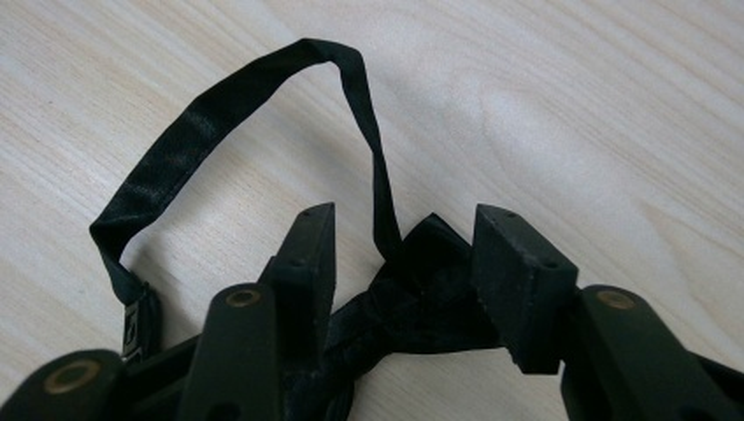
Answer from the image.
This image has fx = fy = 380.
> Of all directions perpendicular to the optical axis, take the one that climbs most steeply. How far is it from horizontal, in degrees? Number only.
1
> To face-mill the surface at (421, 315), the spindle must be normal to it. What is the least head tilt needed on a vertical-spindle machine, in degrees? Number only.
3
